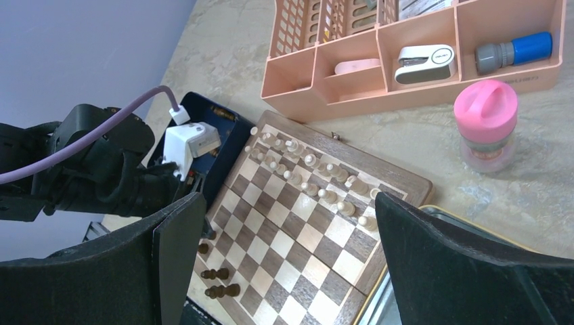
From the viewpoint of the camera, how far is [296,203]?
40.1 centimetres

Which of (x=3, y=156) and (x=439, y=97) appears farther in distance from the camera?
(x=439, y=97)

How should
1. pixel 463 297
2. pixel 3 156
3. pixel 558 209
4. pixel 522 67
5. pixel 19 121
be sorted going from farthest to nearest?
pixel 19 121, pixel 522 67, pixel 558 209, pixel 3 156, pixel 463 297

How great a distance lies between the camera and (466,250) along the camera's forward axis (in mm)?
75

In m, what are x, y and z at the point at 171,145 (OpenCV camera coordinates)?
(-0.148, -0.026, 0.359)

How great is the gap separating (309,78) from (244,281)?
31.1cm

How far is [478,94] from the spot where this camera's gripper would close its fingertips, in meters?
0.170

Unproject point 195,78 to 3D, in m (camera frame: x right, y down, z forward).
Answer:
(-0.228, -0.209, 0.687)

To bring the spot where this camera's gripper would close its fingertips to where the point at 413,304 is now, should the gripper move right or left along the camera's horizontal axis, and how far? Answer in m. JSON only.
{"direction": "right", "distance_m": 0.045}

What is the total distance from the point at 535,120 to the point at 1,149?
50.5 centimetres

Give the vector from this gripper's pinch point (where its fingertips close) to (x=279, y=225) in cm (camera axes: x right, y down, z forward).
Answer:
(-1.6, 6.5, 25.6)

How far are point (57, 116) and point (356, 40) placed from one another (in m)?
0.671

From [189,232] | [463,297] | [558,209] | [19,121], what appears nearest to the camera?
[463,297]

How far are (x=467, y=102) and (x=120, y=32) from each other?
788 millimetres

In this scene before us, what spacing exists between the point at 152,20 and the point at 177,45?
0.270ft

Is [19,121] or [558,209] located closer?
[558,209]

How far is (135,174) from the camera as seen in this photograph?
32.8 centimetres

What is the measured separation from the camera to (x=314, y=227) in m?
0.377

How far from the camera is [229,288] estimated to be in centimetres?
40.4

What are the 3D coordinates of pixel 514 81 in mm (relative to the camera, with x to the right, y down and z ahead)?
(229, -88, 299)

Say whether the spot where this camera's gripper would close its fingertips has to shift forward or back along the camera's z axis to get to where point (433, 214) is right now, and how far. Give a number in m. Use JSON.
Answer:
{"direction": "forward", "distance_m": 0.142}

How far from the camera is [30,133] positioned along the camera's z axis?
0.899ft

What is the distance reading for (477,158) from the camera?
27.8 centimetres

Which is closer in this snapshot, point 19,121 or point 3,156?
point 3,156

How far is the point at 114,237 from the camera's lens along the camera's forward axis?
0.088 m

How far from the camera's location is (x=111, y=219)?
2.339ft

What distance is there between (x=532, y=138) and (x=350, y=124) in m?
0.207
